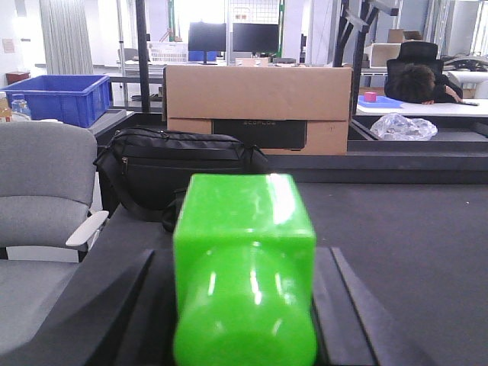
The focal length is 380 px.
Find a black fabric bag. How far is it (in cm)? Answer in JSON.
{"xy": [148, 164], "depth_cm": 77.6}
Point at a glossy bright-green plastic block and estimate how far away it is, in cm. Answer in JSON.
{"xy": [245, 234], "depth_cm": 8.4}
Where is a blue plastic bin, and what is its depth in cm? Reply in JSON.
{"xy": [75, 99], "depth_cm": 140.2}
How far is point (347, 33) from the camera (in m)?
1.752
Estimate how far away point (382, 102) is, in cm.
221.4
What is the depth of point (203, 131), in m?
0.934
